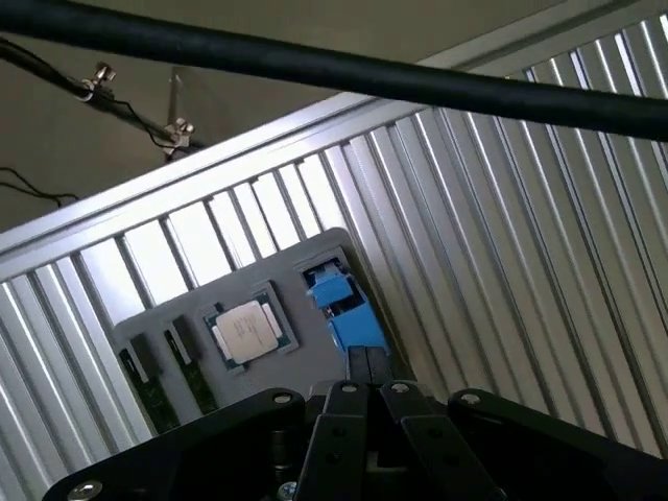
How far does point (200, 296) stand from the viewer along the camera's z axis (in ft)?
1.08

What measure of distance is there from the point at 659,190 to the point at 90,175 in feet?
4.14

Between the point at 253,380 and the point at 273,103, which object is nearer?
the point at 253,380

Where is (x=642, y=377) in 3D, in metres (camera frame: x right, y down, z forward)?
(0.266, 0.105, 0.349)

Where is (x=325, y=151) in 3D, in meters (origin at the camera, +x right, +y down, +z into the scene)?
(-0.007, -0.084, 0.334)

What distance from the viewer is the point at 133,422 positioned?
342mm

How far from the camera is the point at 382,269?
338 mm

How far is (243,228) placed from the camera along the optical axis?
335 mm

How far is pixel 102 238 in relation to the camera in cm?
33.3

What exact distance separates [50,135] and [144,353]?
1.12 m

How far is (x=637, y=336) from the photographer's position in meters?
0.35

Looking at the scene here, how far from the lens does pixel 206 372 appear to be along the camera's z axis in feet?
1.10

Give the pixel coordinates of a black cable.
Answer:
[314, 63]

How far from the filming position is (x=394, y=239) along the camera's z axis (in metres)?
0.34

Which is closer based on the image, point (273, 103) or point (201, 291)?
point (201, 291)

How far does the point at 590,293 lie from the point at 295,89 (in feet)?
3.28

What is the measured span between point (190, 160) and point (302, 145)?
91 mm

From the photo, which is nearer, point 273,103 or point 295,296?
point 295,296

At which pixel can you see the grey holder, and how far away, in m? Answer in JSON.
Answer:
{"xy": [238, 285], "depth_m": 0.331}
